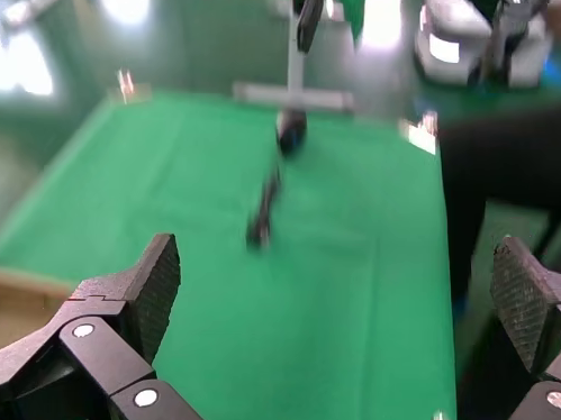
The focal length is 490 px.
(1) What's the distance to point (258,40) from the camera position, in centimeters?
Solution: 250.1 centimeters, roughly.
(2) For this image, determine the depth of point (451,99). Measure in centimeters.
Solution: The depth is 219.7 centimeters.
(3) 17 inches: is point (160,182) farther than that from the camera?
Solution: yes
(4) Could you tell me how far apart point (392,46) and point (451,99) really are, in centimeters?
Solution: approx 49.6 centimeters
